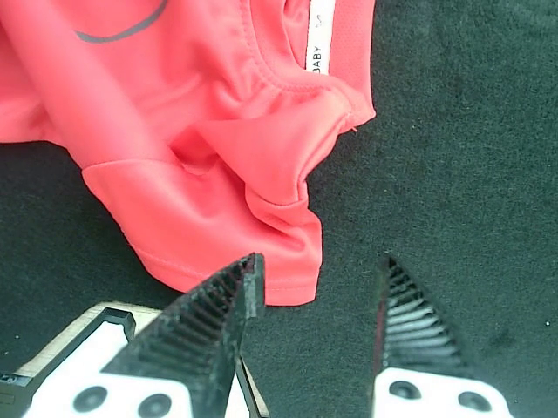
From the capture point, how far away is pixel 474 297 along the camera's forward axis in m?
0.23

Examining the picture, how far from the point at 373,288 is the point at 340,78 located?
11.3cm

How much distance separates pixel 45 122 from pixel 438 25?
7.46 inches

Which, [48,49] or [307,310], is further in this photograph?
[307,310]

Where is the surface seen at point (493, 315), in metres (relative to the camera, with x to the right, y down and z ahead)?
(0.127, 0.065, 0.230)

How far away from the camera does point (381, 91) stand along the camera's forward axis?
19.4 centimetres

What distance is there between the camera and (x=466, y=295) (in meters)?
0.23

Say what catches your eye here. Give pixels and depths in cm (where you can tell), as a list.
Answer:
- narrow white neck label [319, 34]: 18.4 cm
- rumpled sleeve [253, 201]

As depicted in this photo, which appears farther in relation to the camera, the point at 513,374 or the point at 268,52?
the point at 513,374

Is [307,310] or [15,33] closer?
[15,33]

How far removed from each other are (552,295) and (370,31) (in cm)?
18.3

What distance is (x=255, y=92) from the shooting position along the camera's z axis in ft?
0.60

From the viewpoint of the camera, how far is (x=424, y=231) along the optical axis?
214 mm

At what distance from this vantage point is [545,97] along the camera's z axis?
20.1cm

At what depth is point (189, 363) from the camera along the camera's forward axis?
8.6 cm

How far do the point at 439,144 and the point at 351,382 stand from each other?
0.473ft

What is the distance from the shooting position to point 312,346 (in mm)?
225

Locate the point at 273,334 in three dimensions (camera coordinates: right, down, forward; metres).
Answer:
(-0.001, 0.073, 0.221)
